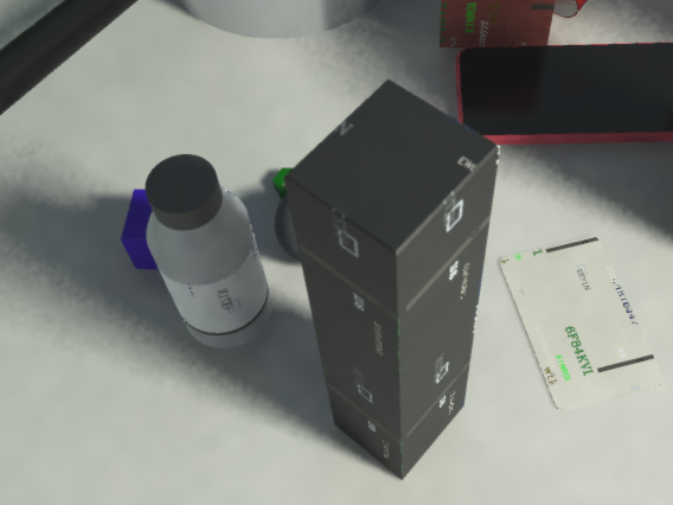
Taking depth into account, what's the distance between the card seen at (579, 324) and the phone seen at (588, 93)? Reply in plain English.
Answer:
Between the card seen at (579, 324) and the phone seen at (588, 93), the distance is 14.4cm.
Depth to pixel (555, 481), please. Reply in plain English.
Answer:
From the lens, pixel (555, 481) is about 40.5cm away.
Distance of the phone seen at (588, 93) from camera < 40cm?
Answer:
no
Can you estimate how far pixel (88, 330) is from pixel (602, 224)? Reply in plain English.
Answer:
The vector from pixel (602, 224) to pixel (88, 330) has a length of 27.5cm.
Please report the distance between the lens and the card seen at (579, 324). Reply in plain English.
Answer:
In this image, the depth of the card seen at (579, 324) is roughly 44.2cm.
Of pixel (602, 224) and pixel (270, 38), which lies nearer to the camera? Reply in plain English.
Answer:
Measured from the camera, the closer of pixel (602, 224) and pixel (270, 38) is pixel (602, 224).
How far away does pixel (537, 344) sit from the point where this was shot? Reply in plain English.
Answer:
The distance from the camera to pixel (537, 344) is 43.8cm.
